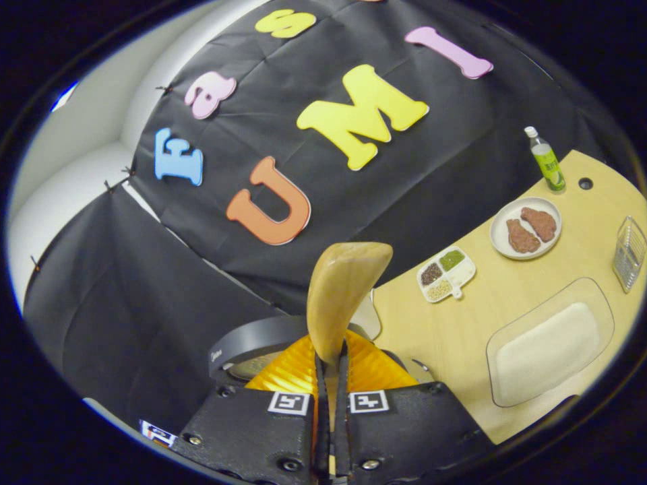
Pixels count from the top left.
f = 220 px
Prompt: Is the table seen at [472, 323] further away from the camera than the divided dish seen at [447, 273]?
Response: nope

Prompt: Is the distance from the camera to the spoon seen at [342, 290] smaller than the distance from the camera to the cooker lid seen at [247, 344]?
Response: yep

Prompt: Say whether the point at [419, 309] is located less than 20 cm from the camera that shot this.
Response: nope

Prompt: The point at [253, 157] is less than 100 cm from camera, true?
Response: yep

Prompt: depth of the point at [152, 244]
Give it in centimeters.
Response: 70.6 cm

